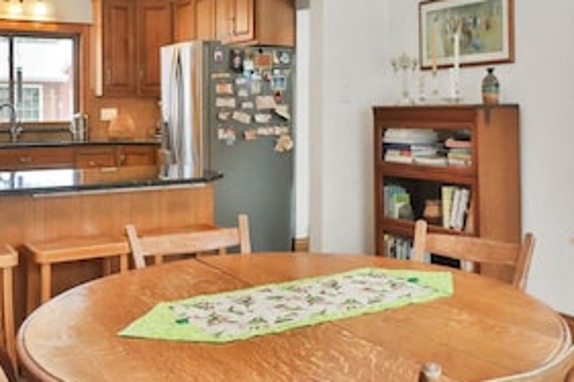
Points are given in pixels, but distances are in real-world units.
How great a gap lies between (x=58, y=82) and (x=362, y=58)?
3.54 metres

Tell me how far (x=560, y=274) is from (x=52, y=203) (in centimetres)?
260

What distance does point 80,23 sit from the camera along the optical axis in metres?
6.74

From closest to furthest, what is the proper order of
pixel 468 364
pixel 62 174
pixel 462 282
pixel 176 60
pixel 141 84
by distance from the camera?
pixel 468 364
pixel 462 282
pixel 62 174
pixel 176 60
pixel 141 84

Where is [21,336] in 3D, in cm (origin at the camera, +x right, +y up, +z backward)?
(-60, -32, -167)

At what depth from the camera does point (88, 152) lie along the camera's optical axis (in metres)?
6.26

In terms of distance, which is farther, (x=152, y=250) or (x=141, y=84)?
(x=141, y=84)

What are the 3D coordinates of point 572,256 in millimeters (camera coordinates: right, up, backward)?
(1451, -324, -3568)

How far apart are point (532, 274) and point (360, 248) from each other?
4.42 feet

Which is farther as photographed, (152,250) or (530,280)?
(530,280)

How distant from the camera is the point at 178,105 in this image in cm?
539

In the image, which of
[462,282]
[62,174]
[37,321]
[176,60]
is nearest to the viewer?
[37,321]

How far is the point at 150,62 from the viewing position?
6.78 metres

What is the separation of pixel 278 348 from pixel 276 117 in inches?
153

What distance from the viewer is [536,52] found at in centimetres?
361

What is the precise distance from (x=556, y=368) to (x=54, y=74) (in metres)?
6.40

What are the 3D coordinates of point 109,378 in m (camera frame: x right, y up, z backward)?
(-0.33, -0.35, -1.40)

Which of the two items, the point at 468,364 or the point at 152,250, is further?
the point at 152,250

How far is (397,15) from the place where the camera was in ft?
15.0

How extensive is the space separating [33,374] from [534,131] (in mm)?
2944

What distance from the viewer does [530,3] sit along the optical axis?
361cm

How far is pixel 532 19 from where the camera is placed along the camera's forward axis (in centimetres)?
361

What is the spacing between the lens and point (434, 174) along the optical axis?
391 centimetres
